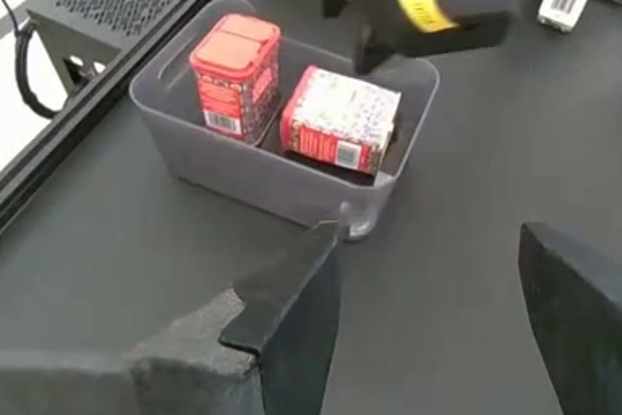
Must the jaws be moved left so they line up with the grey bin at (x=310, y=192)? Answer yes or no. Yes.
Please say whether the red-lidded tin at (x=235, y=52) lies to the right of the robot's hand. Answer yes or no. No.
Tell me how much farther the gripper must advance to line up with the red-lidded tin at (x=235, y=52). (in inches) 11 in.
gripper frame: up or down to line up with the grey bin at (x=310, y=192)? Down.
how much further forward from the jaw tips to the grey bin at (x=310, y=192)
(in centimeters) 24 cm.
